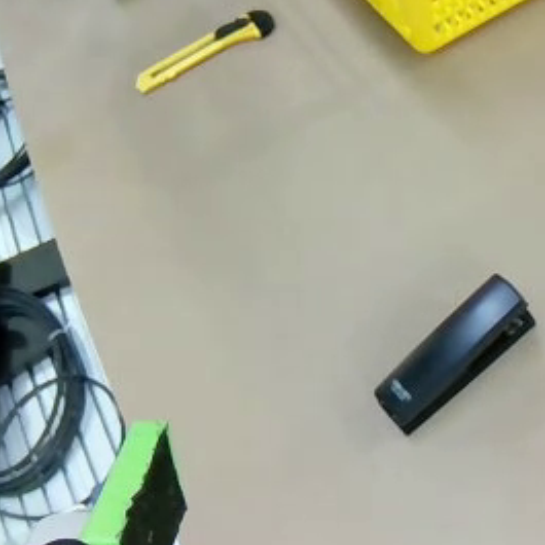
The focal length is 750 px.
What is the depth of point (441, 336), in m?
0.465
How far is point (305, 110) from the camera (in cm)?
64.3
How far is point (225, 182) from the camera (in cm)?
61.9
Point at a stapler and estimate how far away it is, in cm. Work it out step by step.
Location: (453, 350)
Edges: (387, 413), (519, 295)
Size in pixels = √((519 - 387)² + (413 - 295)²) = 177 px
Actual size ≈ 11.2 cm
Depth = focal length · actual size / size in pixels = 750 · 11.2 / 177 = 47.5 cm
